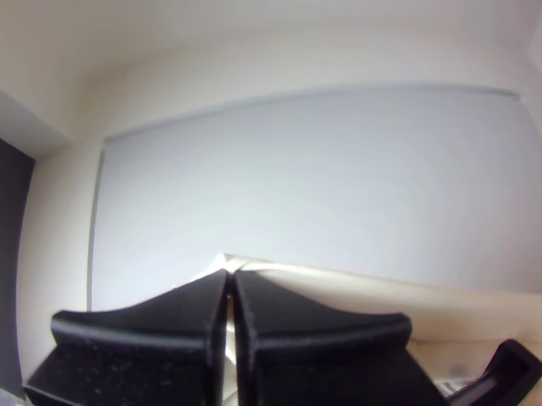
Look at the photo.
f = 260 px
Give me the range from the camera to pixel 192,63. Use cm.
about 85.9 cm
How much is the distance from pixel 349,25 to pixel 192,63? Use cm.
about 63.5 cm
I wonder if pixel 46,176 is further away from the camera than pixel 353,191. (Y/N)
Y
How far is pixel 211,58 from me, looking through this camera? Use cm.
about 85.0 cm
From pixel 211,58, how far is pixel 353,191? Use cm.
about 69.3 cm
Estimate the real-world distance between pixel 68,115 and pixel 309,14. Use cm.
about 107.7 cm
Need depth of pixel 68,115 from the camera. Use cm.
about 82.3 cm
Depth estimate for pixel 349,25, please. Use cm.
about 80.8 cm
